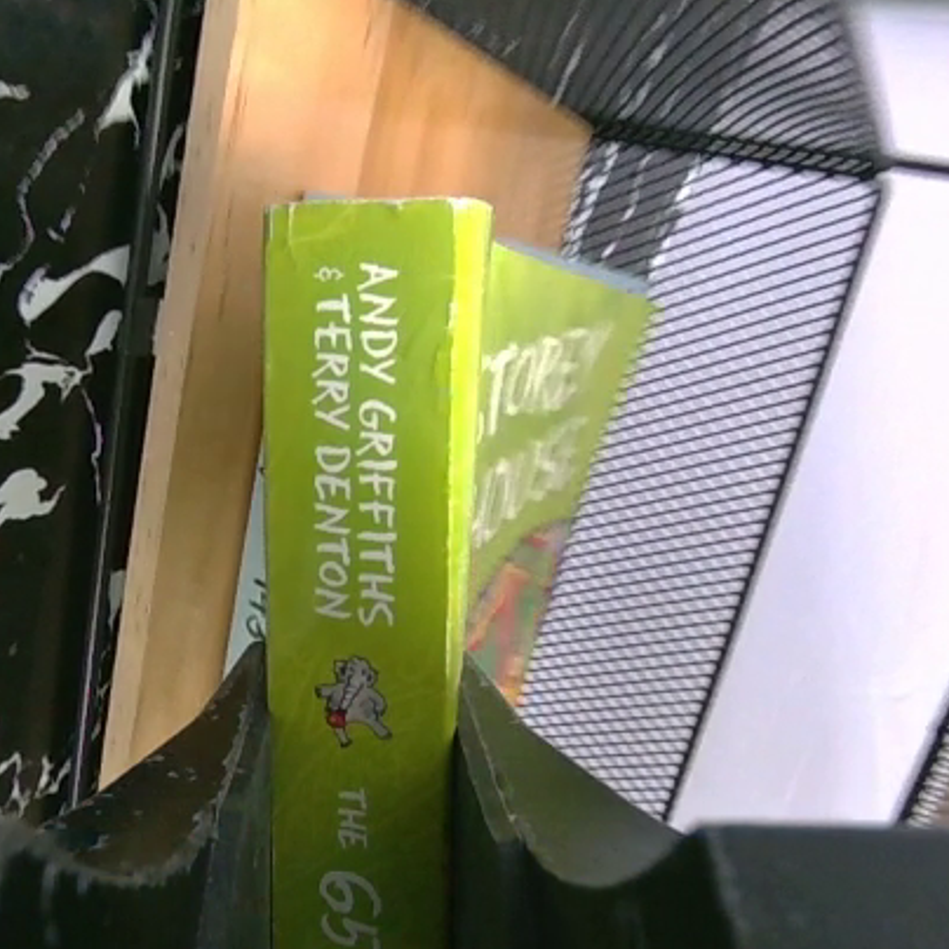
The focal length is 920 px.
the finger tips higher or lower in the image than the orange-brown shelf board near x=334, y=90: lower
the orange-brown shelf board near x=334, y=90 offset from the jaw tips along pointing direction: 0.091 m
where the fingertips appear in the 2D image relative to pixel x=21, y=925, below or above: above
